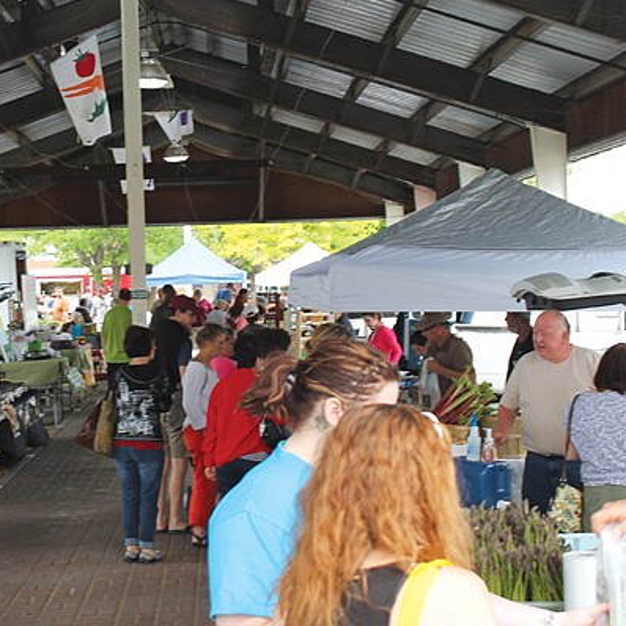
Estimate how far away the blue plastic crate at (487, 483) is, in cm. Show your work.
Edge pixels: (458, 482), (512, 482)
True span ≈ 31.2 cm
Apparent span = 512 - 458 = 54 px
Focal length ≈ 1220 px
Distance = focal length × true span / apparent span = 1220 × 31.2 / 54 = 704.9 cm
